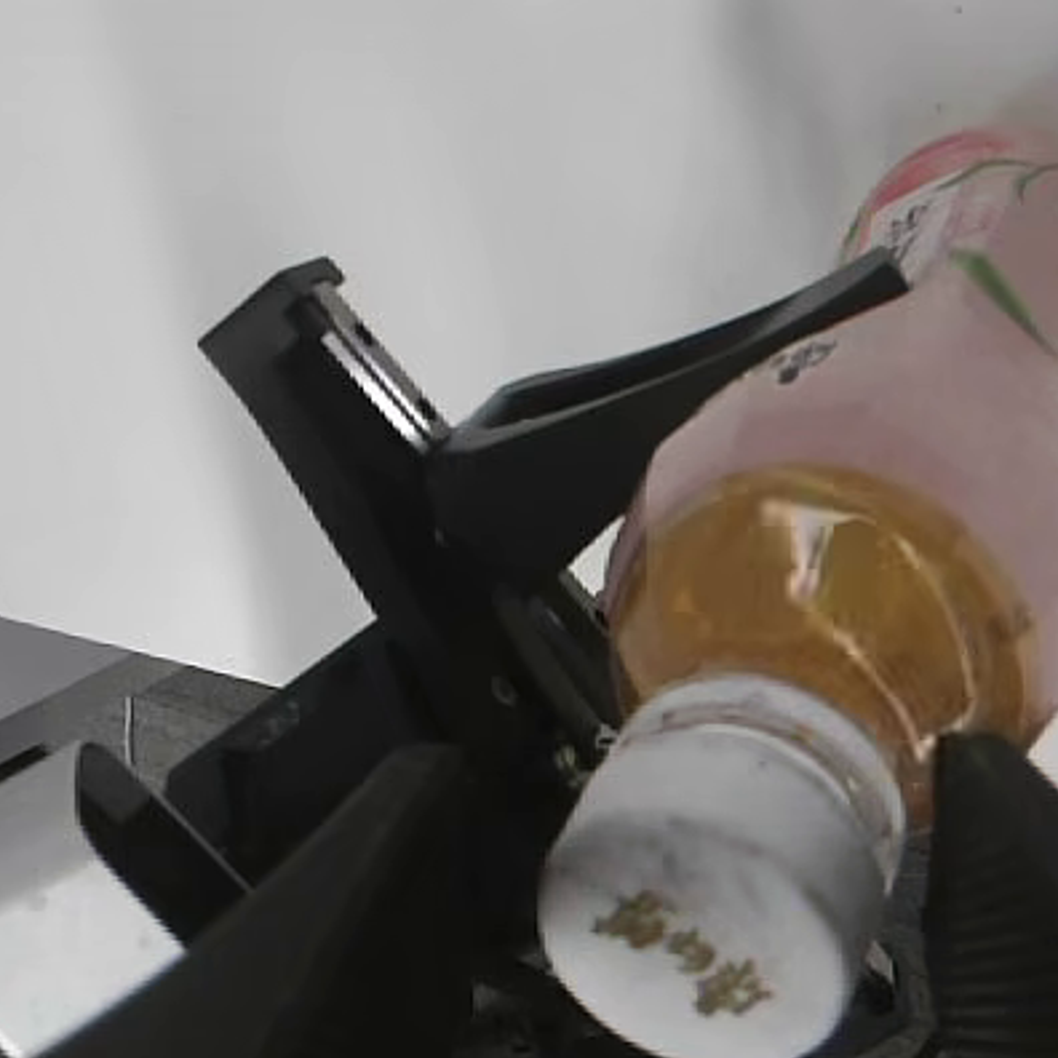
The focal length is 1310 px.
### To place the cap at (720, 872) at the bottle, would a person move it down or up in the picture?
Up

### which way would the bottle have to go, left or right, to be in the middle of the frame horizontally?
Left

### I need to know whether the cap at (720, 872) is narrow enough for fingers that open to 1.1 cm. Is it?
No

